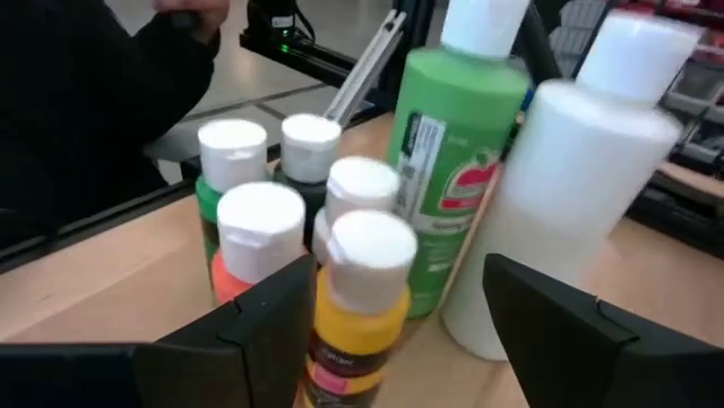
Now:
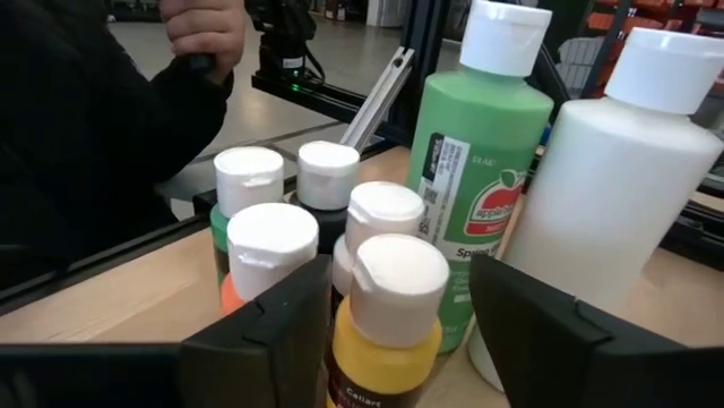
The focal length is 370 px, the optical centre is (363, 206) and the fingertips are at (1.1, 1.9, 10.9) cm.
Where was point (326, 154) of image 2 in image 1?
[308, 129]
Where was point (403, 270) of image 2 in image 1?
[375, 245]
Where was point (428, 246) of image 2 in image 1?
[400, 222]
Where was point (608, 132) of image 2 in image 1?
[576, 117]
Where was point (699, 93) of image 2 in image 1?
[664, 82]
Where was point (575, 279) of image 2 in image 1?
[543, 252]
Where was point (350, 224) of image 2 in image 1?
[329, 198]
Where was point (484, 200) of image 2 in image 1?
[459, 177]
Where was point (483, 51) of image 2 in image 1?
[463, 32]
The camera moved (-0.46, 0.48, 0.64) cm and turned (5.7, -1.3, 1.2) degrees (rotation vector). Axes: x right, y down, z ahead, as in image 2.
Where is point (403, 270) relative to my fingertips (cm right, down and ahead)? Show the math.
Match in image 1: (375, 245)
Lens distortion: small
With the camera's turn undone = (375, 245) rotated by (-5.7, 1.3, -1.2) degrees = (385, 282)
Disparity in x = 385 − 403 = -18 px
Pixels from centre = 385 − 363 = 22 px
Depth = (focal length × move right − pixels from centre × move ahead) / disparity = (370 × (-0.46) − 22 × 0.64) / (-18) = (-170.2 − 14.08) / (-18) = -184.28 / (-18) = 10.2 cm
Right of the camera = (x − centre x) × depth / focal length = (403 − 363) × 10.2 / 370 = 1.1 cm
Down from the camera = (y − centre y) × depth / focal length = (270 − 206) × 10.2 / 370 = 1.8 cm
Offset = (right, down, depth) − fingertips = (1.1, 1.8, 10.2) − (1.1, 1.9, 10.9) = (0.0, -0.1, -0.7) cm
Would the fingertips close on that exact spot? yes
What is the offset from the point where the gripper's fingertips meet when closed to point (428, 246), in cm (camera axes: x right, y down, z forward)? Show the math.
Match in image 1: (400, 222)
Lens distortion: small
With the camera's turn undone = (400, 222) rotated by (-5.7, 1.3, -1.2) degrees = (410, 258)
Disparity in x = 410 − 428 = -18 px
Pixels from centre = 410 − 363 = 47 px
Depth = (focal length × move right − pixels from centre × move ahead) / disparity = (370 × (-0.46) − 47 × 0.64) / (-18) = (-170.2 − 30.08) / (-18) = -200.28 / (-18) = 11.1 cm
Right of the camera = (x − centre x) × depth / focal length = (428 − 363) × 11.1 / 370 = 1.9 cm
Down from the camera = (y − centre y) × depth / focal length = (246 − 206) × 11.1 / 370 = 1.2 cm
Offset = (right, down, depth) − fingertips = (1.9, 1.2, 11.1) − (1.1, 1.9, 10.9) = (0.8, -0.7, 0.2) cm
Would the fingertips close on that exact spot? yes
